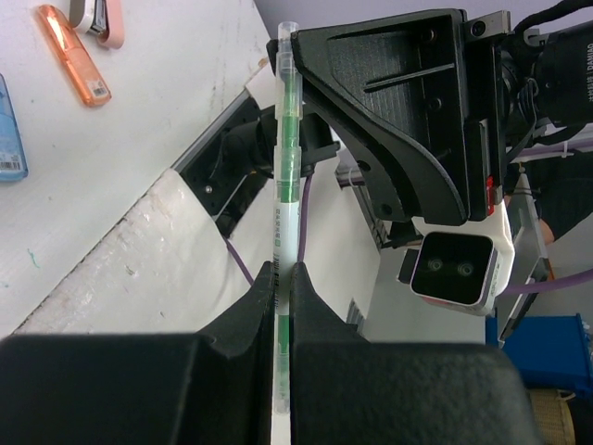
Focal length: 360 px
Query: How much farther into the scene does pixel [228, 196] lie than pixel [17, 250]? I need it in centimeters.
Result: 21.2 centimetres behind.
Query: Pixel [568, 382] closer than pixel [144, 120]? Answer yes or no.
Result: No.
Query: Give me the depth of pixel [390, 171]. I need it in centimeters.
Result: 18.5 centimetres from the camera.
Query: Is pixel [102, 247] more distant from the camera than 10 centimetres? Answer yes or no.
Result: Yes.
